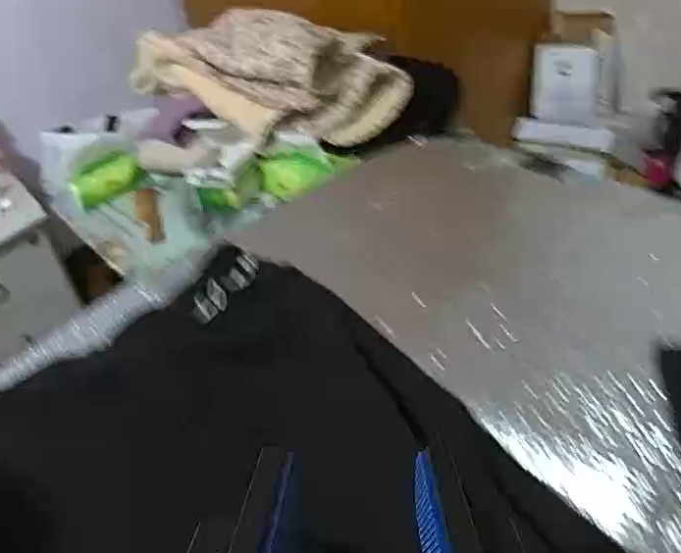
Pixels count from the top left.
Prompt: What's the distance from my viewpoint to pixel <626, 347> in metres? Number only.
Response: 0.369

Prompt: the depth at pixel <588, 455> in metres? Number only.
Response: 0.308

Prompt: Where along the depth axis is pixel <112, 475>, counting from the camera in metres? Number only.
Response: 0.338

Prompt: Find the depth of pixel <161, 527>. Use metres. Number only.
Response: 0.303

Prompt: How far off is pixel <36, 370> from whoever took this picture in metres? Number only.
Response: 0.439

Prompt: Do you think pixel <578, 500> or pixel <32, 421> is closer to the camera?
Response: pixel <578, 500>

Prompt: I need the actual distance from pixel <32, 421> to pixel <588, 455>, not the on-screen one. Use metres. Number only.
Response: 0.364

